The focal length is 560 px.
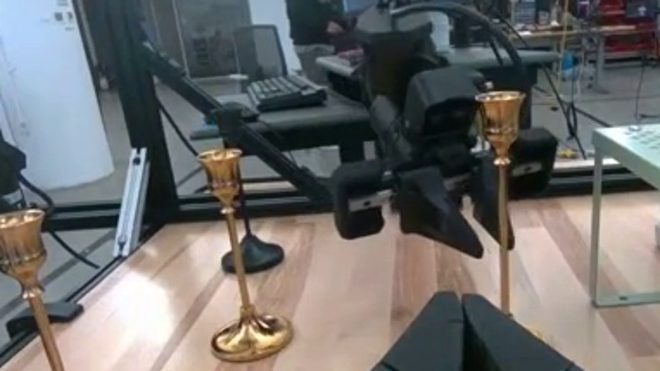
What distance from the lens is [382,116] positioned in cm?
49.2

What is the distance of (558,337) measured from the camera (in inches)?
16.11

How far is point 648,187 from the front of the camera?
0.70 metres

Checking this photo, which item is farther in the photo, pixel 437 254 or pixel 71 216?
pixel 71 216

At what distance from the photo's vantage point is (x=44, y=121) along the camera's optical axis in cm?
390.0

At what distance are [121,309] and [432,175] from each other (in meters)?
0.33

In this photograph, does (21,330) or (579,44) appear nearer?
(21,330)

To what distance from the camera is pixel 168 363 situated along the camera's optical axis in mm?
454

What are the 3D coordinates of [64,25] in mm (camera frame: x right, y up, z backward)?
(-1617, 986, -3817)

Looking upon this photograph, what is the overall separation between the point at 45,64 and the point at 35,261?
3.93 meters

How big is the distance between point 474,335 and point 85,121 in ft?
13.70

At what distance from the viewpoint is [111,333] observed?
515 mm

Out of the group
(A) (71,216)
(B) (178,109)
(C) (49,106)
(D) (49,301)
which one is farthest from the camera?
(C) (49,106)

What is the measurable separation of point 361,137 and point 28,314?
720 millimetres

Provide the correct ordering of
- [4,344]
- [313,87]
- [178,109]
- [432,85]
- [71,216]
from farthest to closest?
[313,87] > [71,216] > [178,109] > [4,344] > [432,85]

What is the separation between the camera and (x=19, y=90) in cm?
384.4

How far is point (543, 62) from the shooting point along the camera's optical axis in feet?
3.99

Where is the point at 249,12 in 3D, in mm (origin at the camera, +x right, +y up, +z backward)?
(-576, 1283, -4435)

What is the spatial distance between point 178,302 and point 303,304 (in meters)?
0.13

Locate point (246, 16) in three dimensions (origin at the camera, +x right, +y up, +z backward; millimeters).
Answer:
(-603, 1258, -4441)

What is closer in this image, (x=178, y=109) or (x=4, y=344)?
(x=4, y=344)

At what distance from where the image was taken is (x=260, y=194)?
2.696ft

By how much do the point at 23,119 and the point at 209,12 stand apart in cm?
146.4
